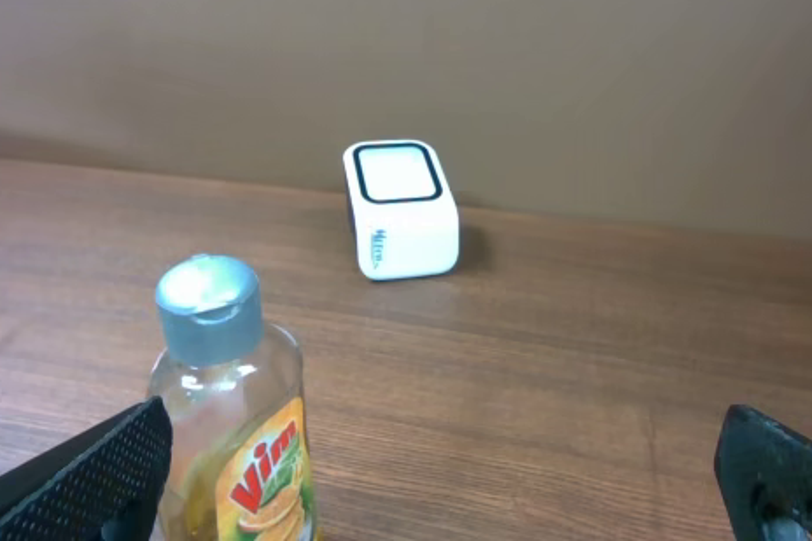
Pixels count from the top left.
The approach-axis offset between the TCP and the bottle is 76 mm.
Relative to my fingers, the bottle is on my left.
